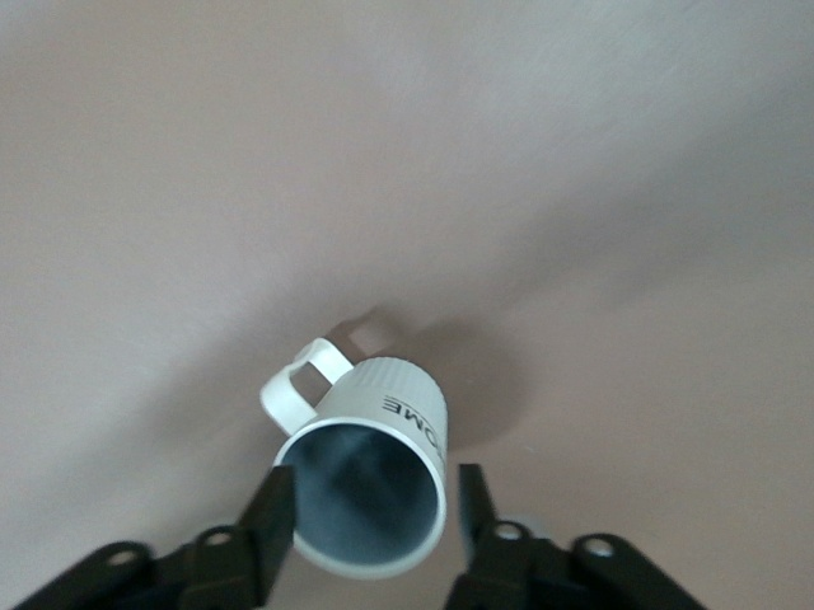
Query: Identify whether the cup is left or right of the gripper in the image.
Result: left
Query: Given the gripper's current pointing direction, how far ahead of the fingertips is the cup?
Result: approx. 7.2 centimeters
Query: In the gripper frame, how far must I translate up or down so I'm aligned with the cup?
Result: down 4.1 centimeters
